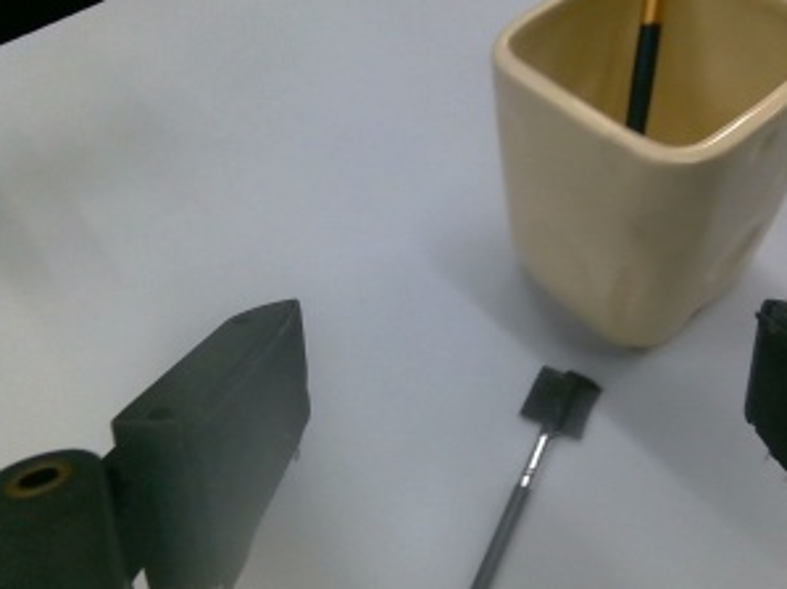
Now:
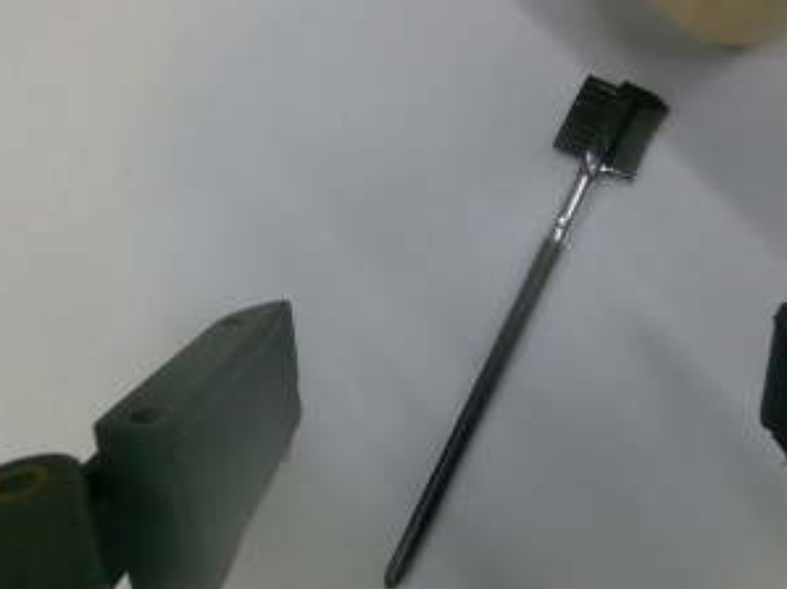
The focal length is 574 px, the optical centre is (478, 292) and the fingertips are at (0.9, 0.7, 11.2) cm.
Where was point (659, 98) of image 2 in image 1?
[594, 382]
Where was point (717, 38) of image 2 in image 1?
[628, 341]
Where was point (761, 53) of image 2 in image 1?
[660, 354]
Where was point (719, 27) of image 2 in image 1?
[629, 332]
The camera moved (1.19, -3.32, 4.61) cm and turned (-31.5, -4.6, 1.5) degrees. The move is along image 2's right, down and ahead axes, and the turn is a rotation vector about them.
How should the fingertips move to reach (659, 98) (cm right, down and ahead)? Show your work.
Match in image 1: (594, 382)
Lens distortion: small
Without the rotation = (594, 382) rotated by (31.5, 4.6, -1.5) degrees = (652, 47)
Shift in y = 47 - 98 = -51 px
Pixels from centre = 47 - 292 = -245 px
Depth = (focal length * move down - pixels from centre * move ahead) / shift = (574 * (-3.32) - (-245) * 4.61) / (-51) = (-1905.68 - (-1129.45)) / (-51) = -776.23 / (-51) = 15.2 cm
Right of the camera = (x - centre x) * depth / focal length = (659 - 478) * 15.2 / 574 = 4.8 cm
Down from the camera = (y - centre y) * depth / focal length = (98 - 292) * 15.2 / 574 = -5.1 cm
Offset = (right, down, depth) - fingertips = (4.8, -5.1, 15.2) - (0.9, 0.7, 11.2) = (3.9, -5.8, 4.0) cm
Is that point where the fingertips would close? no
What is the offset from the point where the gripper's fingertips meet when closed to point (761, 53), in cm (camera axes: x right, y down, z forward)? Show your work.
Match in image 1: (660, 354)
Lens distortion: too large to triangulate
Depth ~ 15.6 cm
Right of the camera ~ 7.8 cm
Down from the camera ~ -6.6 cm
Offset = (right, down, depth) - fingertips = (7.8, -6.6, 15.6) - (0.9, 0.7, 11.2) = (6.9, -7.3, 4.4) cm
Is that point where the fingertips would close? no
